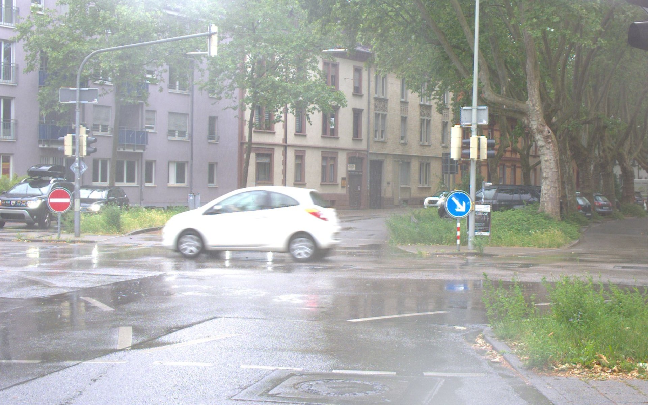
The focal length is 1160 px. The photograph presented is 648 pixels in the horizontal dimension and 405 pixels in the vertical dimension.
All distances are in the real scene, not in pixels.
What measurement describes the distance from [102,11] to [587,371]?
4613 cm

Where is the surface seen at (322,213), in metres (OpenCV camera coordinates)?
(0.02, 0.29, 22.60)

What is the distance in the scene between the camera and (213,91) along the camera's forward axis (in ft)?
229

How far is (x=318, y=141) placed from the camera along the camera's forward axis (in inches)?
3146

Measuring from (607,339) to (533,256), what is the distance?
17288mm

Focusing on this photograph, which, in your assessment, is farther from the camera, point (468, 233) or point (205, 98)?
point (205, 98)

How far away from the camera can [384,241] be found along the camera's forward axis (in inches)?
1340

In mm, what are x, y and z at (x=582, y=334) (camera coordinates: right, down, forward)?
(2344, 1216, 10399)

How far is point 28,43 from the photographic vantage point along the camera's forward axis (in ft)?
187

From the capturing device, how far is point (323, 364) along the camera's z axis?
378 inches

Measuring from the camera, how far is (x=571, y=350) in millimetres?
9861

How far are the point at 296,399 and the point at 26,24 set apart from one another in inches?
2043

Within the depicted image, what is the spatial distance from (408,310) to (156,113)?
4024 centimetres

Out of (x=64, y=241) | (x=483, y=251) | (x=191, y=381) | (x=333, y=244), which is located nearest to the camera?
(x=191, y=381)

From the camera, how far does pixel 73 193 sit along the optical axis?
98.3ft

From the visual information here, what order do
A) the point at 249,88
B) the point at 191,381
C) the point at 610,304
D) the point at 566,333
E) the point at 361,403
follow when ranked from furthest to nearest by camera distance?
1. the point at 249,88
2. the point at 610,304
3. the point at 566,333
4. the point at 191,381
5. the point at 361,403

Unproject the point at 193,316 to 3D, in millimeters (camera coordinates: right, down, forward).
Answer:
(-1384, 1269, 12507)

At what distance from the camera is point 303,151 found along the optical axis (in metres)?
78.4

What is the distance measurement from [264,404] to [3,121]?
1981 inches

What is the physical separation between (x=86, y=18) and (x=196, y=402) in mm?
46659

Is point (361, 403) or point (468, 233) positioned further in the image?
point (468, 233)

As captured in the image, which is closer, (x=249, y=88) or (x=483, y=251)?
(x=483, y=251)

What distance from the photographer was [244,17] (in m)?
65.9
